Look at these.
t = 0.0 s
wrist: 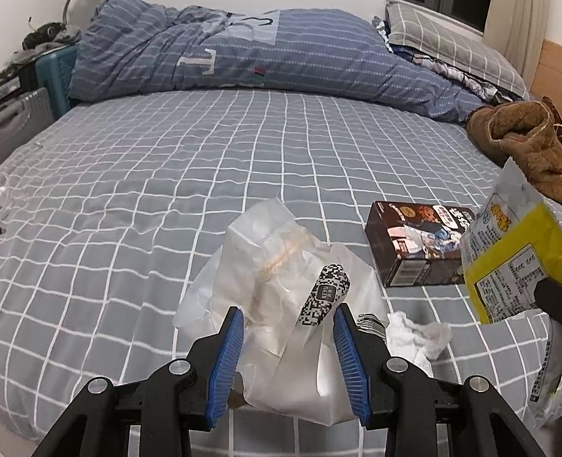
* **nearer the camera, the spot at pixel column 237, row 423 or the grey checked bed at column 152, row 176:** spot at pixel column 237, row 423
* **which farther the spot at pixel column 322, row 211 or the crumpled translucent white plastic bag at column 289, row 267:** spot at pixel column 322, row 211
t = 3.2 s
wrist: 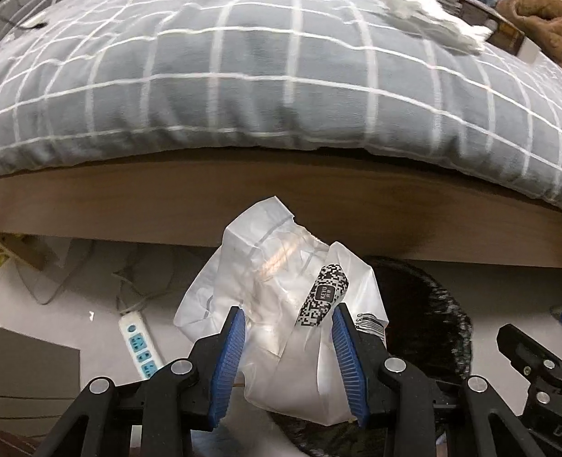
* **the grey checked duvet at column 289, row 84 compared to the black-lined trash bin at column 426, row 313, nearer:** grey checked duvet
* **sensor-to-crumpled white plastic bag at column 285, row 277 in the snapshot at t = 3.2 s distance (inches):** 4.3
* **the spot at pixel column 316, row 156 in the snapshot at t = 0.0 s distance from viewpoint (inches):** 19.0
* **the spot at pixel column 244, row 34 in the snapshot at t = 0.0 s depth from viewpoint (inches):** 28.7
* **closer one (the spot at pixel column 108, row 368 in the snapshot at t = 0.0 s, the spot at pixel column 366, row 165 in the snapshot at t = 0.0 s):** spot at pixel column 108, row 368 in the snapshot at t = 0.0 s
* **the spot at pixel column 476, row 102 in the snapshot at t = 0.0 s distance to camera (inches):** 31.0
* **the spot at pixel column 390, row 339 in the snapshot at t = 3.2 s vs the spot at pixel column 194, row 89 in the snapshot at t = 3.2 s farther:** spot at pixel column 390, row 339 in the snapshot at t = 3.2 s
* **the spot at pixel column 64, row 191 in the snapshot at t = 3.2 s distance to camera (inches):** 9.9
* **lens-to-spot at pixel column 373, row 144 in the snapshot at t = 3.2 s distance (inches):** 6.4
